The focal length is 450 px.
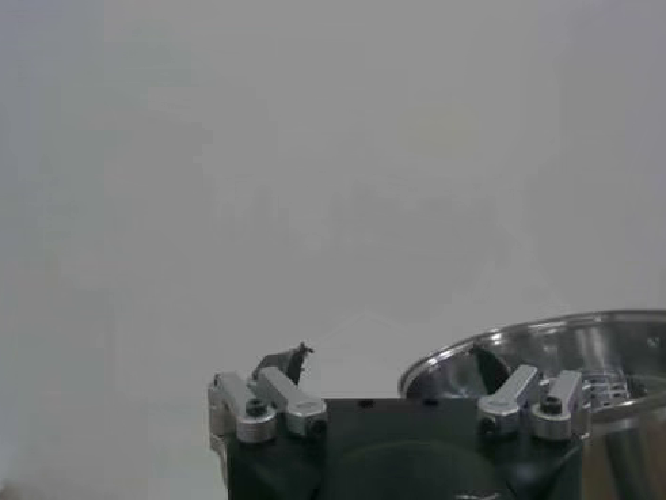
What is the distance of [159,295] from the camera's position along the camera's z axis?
28.10 inches

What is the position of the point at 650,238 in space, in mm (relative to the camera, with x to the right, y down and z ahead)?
(553, -20, 732)

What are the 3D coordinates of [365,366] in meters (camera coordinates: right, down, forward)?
(0.054, 0.189, 0.726)

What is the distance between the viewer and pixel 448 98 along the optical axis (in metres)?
0.71

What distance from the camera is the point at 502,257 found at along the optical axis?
721 mm

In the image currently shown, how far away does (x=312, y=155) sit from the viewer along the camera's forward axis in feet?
2.32

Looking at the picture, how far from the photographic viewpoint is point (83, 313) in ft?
2.34

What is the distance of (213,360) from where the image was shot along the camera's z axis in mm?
721

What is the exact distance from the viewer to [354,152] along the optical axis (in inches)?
27.93

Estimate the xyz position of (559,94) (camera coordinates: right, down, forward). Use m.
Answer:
(0.381, -0.261, 0.719)

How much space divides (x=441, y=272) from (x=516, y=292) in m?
0.13

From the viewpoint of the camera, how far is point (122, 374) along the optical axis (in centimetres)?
72.1

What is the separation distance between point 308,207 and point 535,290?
40.0 cm

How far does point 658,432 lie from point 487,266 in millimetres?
470

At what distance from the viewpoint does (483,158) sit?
0.72 metres

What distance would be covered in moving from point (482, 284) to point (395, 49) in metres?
0.40

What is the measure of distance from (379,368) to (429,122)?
0.41 meters

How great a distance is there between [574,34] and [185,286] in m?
0.76
